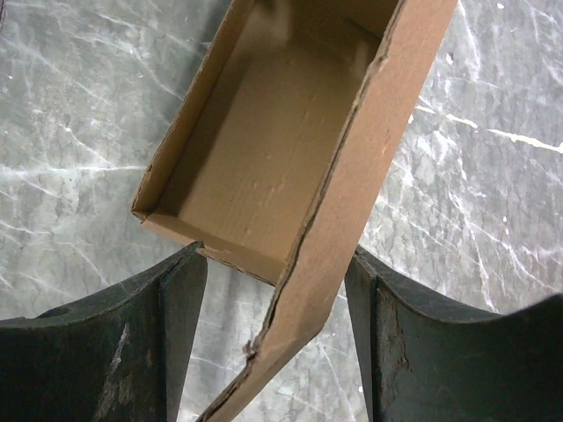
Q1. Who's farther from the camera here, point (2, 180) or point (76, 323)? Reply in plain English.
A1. Point (2, 180).

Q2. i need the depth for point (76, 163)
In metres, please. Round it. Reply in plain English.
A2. 0.19 meters from the camera.

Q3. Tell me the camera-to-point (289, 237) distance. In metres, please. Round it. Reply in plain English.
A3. Roughly 0.23 meters.

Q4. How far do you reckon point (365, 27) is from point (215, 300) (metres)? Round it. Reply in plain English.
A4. My estimate is 0.21 meters.

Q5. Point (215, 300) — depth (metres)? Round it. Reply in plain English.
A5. Roughly 0.22 meters from the viewpoint.

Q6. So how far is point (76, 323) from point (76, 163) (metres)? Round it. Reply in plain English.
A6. Estimated: 0.16 meters.

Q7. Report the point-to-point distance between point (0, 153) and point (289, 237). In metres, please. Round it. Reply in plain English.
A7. Looks like 0.17 meters.

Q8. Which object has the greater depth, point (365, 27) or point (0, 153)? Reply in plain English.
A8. Point (365, 27), it's more distant.

